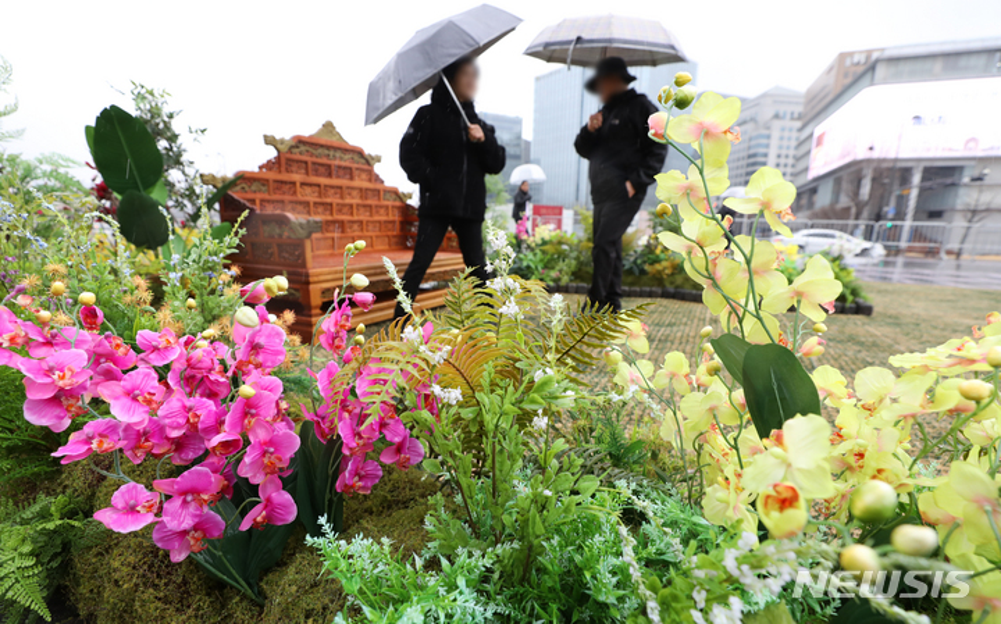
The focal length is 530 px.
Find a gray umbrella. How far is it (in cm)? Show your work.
Position in the image: (606, 42)
Opposite edges: (531, 42), (680, 45)
Size in pixels = sqrt((680 - 531)^2 + (45 - 42)^2) = 149 px
Physical size: about 112.9 cm
Depth = focal length * physical size / size in pixels = 530 * 112.9 / 149 = 401.6 cm
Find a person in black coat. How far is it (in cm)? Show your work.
Position in the image: (448, 174)
Opposite edges: (401, 316), (459, 60)
Size in pixels = sqrt((459 - 401)^2 + (316 - 60)^2) = 262 px
Physical size: about 151.0 cm
Depth = focal length * physical size / size in pixels = 530 * 151.0 / 262 = 305.5 cm
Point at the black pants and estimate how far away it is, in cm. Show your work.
Position in the image: (611, 248)
Opposite edges: (601, 306), (619, 199)
Size in pixels = sqrt((619 - 601)^2 + (306 - 199)^2) = 109 px
Physical size: about 72.1 cm
Depth = focal length * physical size / size in pixels = 530 * 72.1 / 109 = 350.6 cm
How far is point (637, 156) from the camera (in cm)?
325.6
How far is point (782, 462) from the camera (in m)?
1.02
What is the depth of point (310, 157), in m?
3.95
